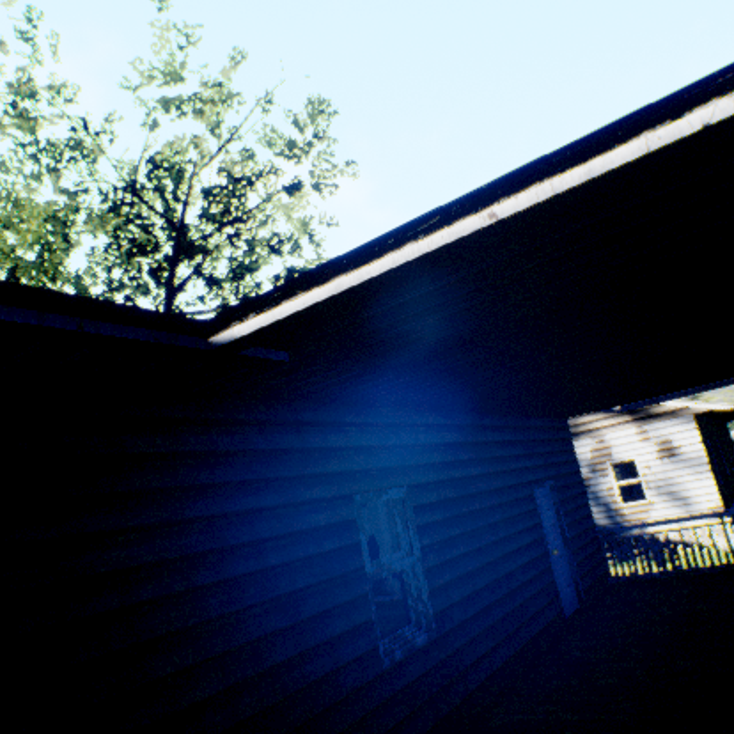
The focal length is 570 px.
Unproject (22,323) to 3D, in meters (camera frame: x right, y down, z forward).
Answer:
(-1.38, -0.18, 2.40)

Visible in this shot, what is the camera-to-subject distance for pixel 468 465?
25.9 ft

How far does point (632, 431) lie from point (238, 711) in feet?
59.5

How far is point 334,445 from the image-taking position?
5.68 metres

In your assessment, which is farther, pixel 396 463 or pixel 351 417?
pixel 396 463

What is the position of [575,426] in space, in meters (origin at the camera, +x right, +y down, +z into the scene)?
(7.66, 2.17, 20.24)

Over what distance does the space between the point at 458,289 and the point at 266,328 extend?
1113 millimetres

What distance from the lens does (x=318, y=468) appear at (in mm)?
5396

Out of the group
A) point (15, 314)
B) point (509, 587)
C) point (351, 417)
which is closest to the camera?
point (15, 314)

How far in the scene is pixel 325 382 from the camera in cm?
488

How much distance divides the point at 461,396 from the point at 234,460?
318cm

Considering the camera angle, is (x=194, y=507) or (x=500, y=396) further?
(x=500, y=396)

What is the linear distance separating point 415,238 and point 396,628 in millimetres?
11007

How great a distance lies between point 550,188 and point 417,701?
5260 mm

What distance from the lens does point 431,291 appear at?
321 centimetres

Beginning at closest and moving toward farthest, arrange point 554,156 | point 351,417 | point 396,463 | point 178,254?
point 554,156
point 351,417
point 396,463
point 178,254

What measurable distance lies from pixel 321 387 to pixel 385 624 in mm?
9026

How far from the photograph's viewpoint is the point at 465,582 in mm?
6920

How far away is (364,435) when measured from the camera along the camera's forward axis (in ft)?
20.1

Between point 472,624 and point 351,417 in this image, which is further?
point 472,624

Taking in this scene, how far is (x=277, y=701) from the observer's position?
4309mm

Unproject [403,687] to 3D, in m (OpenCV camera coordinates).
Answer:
(0.37, 3.05, 5.47)

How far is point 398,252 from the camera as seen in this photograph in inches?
97.1
